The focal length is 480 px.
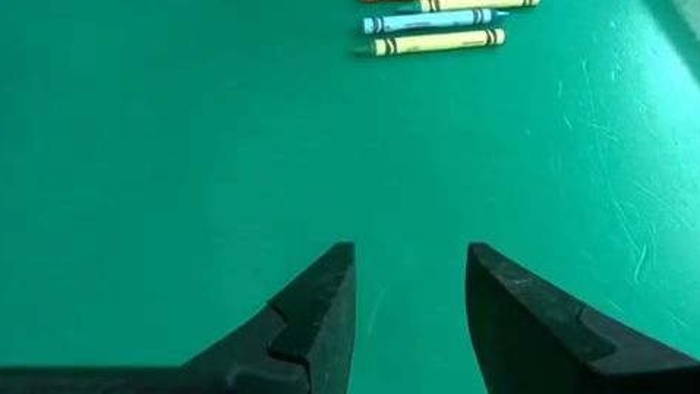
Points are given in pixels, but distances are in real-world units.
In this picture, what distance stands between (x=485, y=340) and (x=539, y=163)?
0.613ft

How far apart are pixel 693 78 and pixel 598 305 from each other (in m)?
0.165

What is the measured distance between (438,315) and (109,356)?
5.75 inches

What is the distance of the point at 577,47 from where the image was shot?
0.282m

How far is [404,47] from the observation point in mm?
260

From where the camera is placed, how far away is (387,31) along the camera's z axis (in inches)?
10.42

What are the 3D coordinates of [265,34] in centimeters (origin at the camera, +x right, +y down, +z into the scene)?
(-4.5, -8.8, 25.9)

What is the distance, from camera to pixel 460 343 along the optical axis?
0.739 ft

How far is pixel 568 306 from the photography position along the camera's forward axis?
7.4cm

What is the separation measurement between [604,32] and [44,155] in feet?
1.044

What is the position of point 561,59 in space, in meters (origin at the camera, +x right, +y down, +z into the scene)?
(0.127, -0.083, 0.278)

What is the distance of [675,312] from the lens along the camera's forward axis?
0.242m

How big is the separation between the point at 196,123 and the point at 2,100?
0.294ft

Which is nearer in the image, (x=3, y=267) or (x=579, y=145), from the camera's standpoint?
(x=3, y=267)

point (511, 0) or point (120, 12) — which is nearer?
point (120, 12)

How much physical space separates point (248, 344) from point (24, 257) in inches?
7.79

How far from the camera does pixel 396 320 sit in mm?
225

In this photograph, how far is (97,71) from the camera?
24.2cm

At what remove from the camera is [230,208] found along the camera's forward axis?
23.1 cm

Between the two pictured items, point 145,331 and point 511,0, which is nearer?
point 145,331

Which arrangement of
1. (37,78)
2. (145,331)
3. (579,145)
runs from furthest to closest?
(579,145) → (37,78) → (145,331)

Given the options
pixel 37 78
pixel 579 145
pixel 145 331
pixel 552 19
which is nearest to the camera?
pixel 145 331

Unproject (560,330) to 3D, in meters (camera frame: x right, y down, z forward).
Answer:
(0.030, 0.019, 0.067)
